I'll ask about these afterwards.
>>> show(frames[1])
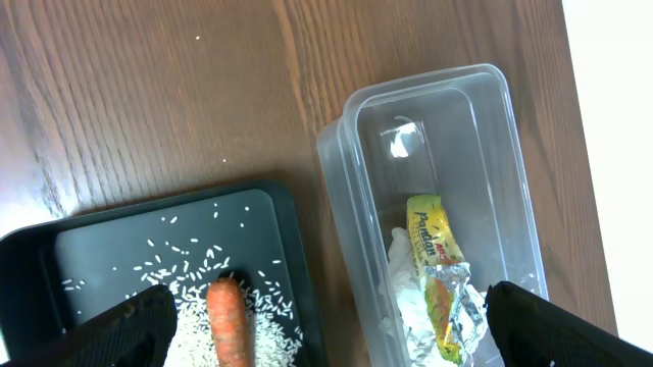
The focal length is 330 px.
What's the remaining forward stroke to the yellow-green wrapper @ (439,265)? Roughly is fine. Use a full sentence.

The forward offset of the yellow-green wrapper @ (439,265) from the gripper's fingertips along the gripper's axis is 161 millimeters.

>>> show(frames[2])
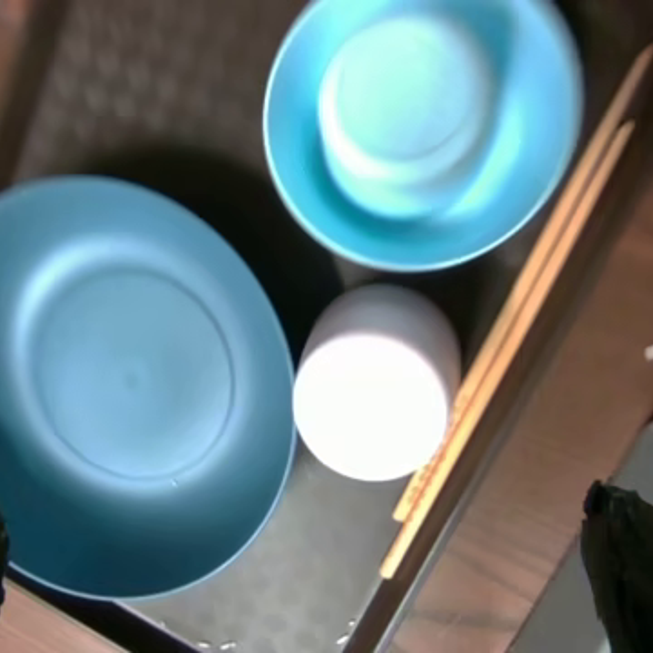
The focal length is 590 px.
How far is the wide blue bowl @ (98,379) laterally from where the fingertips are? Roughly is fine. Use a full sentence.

The left/right gap between the gripper fingers and the wide blue bowl @ (98,379) measures 101 millimeters left.

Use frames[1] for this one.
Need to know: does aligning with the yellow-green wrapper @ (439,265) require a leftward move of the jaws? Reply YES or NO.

NO

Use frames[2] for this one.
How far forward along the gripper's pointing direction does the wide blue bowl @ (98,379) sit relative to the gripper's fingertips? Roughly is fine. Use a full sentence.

The forward offset of the wide blue bowl @ (98,379) from the gripper's fingertips along the gripper's axis is 208 millimeters.

